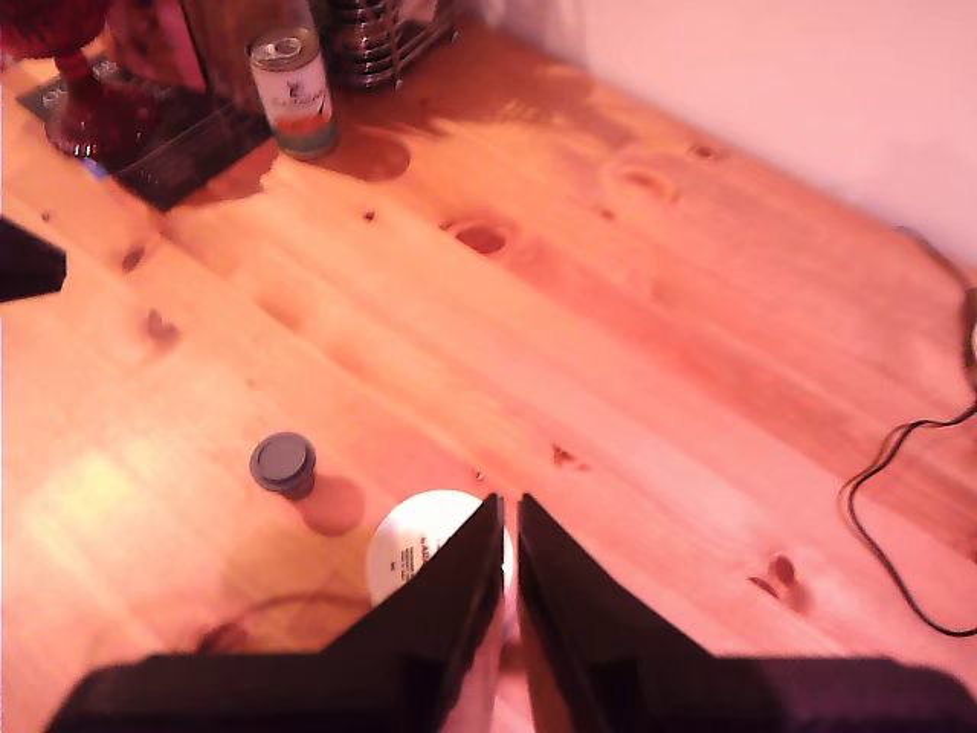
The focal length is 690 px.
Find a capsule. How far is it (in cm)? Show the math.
Position in the image: (284, 460)
Edge pixels: (249, 466), (315, 466)
Apparent size = 315 - 249 = 66 px
Actual size ≈ 3.6 cm
Distance from the camera = focal length · actual size / apparent size = 690 · 3.6 / 66 = 37.6 cm
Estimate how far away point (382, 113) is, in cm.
61.1
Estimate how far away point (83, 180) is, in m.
0.562
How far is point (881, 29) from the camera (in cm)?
45.9
